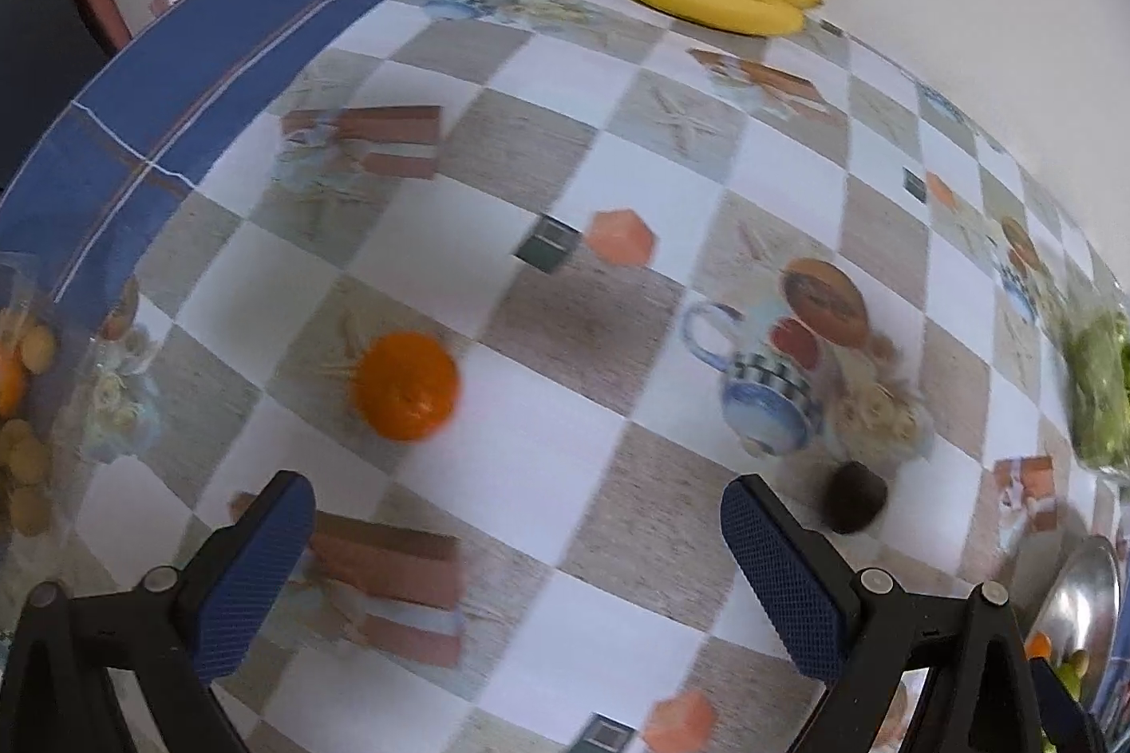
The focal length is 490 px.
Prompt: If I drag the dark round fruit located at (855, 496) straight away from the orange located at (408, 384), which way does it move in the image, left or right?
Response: right

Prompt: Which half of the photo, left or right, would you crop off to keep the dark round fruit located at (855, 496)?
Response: left

